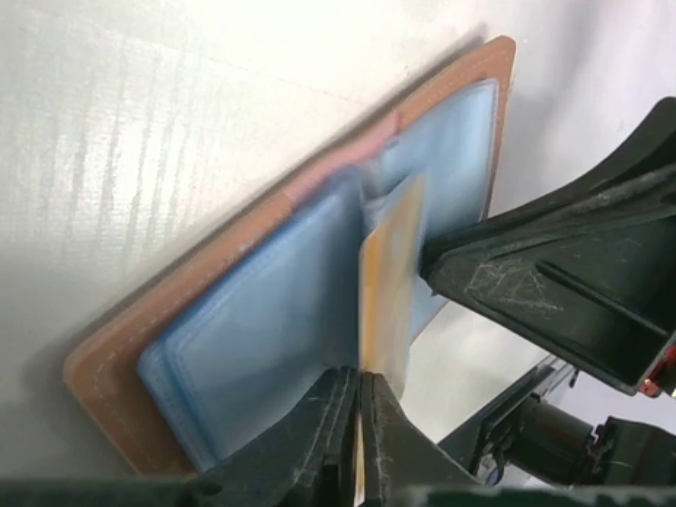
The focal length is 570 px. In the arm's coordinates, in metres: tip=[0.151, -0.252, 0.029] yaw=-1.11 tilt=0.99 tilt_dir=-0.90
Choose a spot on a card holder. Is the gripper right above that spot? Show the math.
Card holder: pixel (102, 376)
Where the gripper would land: (311, 353)
Offset right in the image: about -0.051 m
Offset up in the image: about 0.034 m, after correcting for the viewing angle (in raw pixels, the point is below the landing spot)
Image right, in the arm's axes = (cos(yaw), sin(yaw)) = (cos(-1.11), sin(-1.11)) = (0.445, -0.896)
Image up, in the arm's axes = (-sin(yaw), cos(yaw)) = (0.896, 0.445)
Move = offset right * image right + offset up * image up = -0.051 * (0.445, -0.896) + 0.034 * (0.896, 0.445) = (0.008, 0.061) m
New position = tip + move = (0.151, -0.252) + (0.008, 0.061) = (0.159, -0.191) m
Distance to move = sqrt(0.008^2 + 0.061^2) = 0.062 m
Lined up (within 0.02 m)? 0.062 >= 0.02, so no
